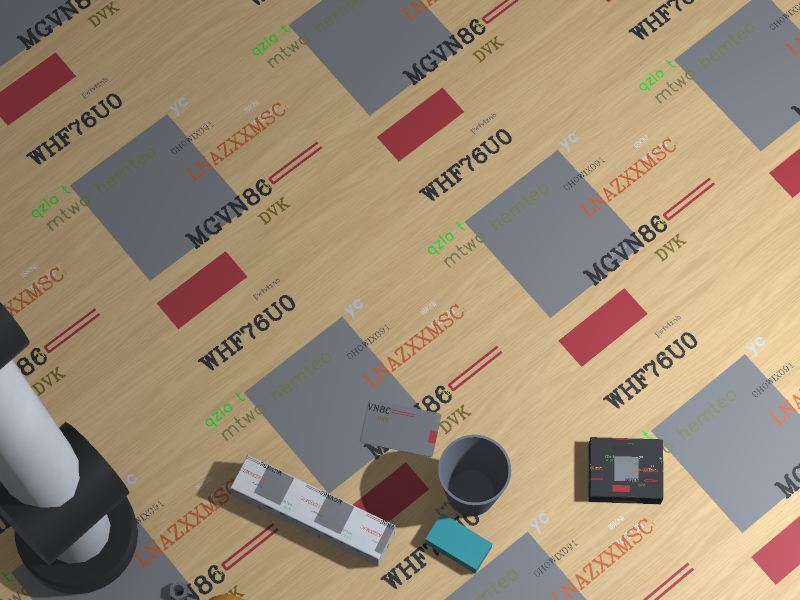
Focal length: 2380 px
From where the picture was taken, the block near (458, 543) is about 2.72 m away.
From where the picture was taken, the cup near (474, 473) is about 2.76 m away.
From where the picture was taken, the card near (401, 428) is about 2.78 m away.
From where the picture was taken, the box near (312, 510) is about 2.71 m away.
